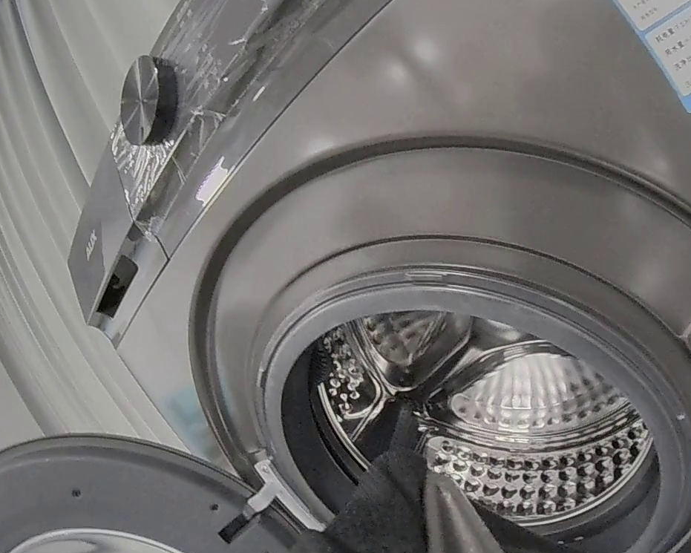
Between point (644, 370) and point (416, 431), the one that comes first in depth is point (644, 370).
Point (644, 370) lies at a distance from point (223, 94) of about 265 mm.
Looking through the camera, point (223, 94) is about 202 mm away.
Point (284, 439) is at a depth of 313 mm.
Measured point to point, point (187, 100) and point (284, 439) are 264 mm apart.
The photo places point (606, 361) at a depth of 159 mm.
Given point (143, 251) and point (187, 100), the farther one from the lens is point (143, 251).
